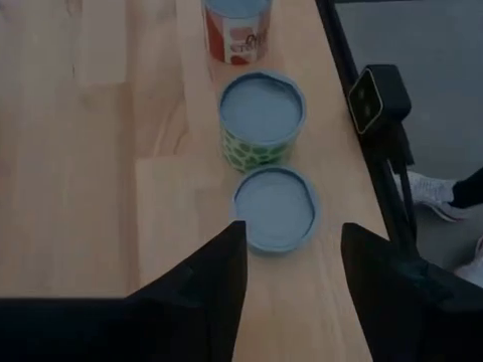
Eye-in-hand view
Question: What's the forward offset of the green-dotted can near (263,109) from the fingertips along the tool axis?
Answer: 14.6 cm in the pointing direction.

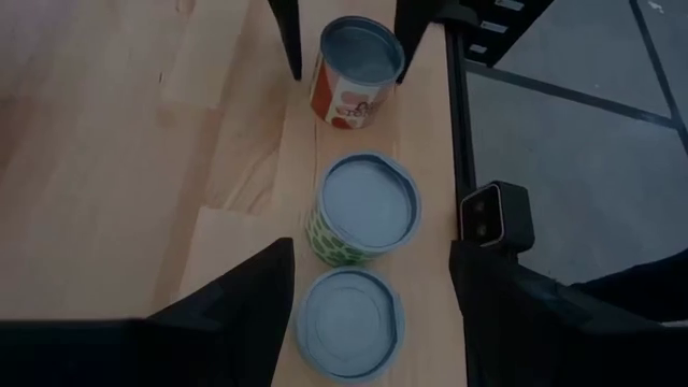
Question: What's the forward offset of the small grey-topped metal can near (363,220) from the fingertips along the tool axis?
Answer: 9.3 cm in the pointing direction.

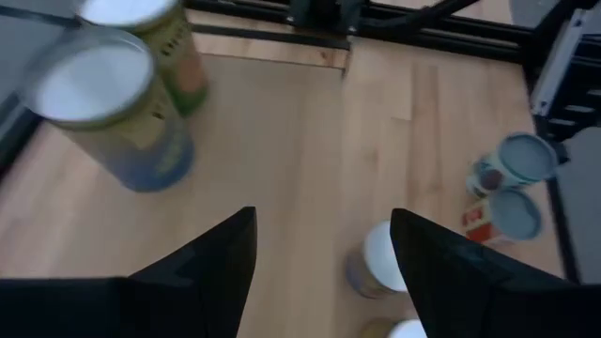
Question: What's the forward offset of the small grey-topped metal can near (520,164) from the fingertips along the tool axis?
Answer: 23.5 cm in the pointing direction.

